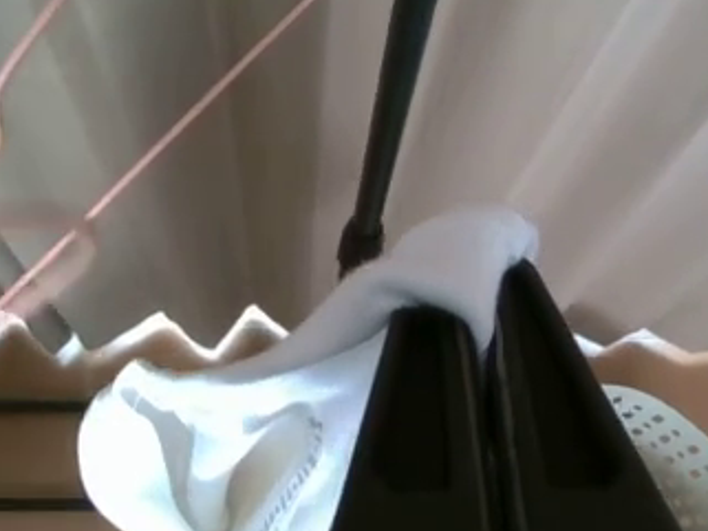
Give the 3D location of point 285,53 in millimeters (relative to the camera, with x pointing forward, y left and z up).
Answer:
(659, 63, 193)

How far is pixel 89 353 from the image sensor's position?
122.5 cm

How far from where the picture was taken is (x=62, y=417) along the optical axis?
46.10 inches

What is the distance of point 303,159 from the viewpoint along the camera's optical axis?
814 millimetres

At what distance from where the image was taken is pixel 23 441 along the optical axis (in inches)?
44.95

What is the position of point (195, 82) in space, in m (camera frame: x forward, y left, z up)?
(0.698, 0.152, 0.175)

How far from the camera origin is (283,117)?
2.458 ft

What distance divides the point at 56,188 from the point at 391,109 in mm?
605

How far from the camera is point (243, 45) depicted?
2.134ft

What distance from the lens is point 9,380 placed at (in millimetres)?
1184

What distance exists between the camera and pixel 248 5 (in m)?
0.61

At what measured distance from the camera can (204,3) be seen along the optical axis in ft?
1.97

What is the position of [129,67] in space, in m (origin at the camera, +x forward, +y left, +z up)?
(0.674, 0.207, 0.182)
